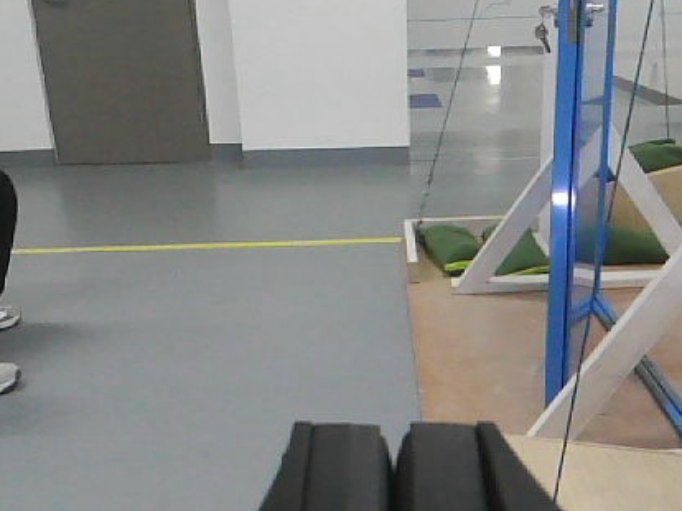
**Report the depth value at the blue door @ (567, 195).**
Looks like 1.66 meters.

**Camera distance of the spot at (307, 414)?**
Roughly 2.09 meters from the viewpoint.

**Report the point-to-point distance between the blue door @ (567, 195) and the spot at (33, 332).**
Straight line: 1.85 meters.

**Please compare the spot at (457, 251) and the spot at (124, 394) and say which is nearer to the camera.**
The spot at (124, 394) is closest.

**Is it the case that the spot at (33, 332) is closer to the camera than the spot at (175, 269)?**
Yes.

**The spot at (239, 304) is how far from the spot at (307, 414)?**
They're about 0.85 meters apart.

